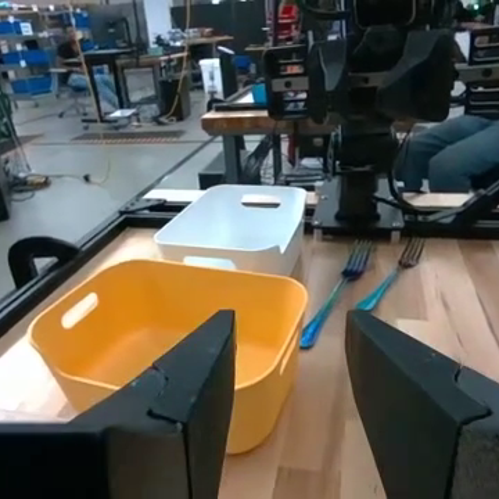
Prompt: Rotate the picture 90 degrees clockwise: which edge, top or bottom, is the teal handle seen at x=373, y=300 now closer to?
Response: Bottom

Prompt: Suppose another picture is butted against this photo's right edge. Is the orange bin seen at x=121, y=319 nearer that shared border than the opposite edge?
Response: No

